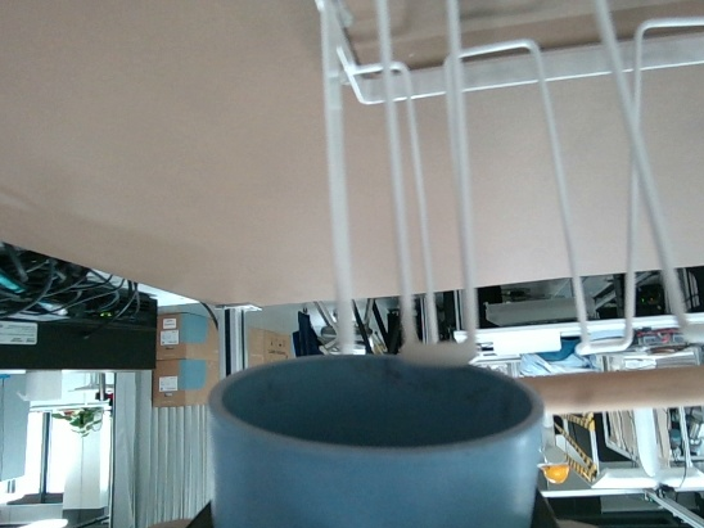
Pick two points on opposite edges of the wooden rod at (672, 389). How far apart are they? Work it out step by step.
Real size ~ 1.3 cm
Endpoints: (671, 367), (673, 406)
Size in the image = sqrt((673 - 671)**2 + (406 - 367)**2) = 39 px
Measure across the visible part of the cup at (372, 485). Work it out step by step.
Real size ~ 6.3 cm
Endpoints: (215, 485), (535, 485)
Size in the image = 535 - 215 = 320 px
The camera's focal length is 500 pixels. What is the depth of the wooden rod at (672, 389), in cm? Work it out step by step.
Depth = focal length * real size / size in the image = 500 * 1.3 / 39 = 16.7 cm
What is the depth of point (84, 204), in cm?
41.6
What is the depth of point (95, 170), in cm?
35.5
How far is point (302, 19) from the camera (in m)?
0.226
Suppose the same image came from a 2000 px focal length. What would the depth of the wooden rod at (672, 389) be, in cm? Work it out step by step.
Depth = focal length * real size / size in the image = 2000 * 1.3 / 39 = 66.7 cm
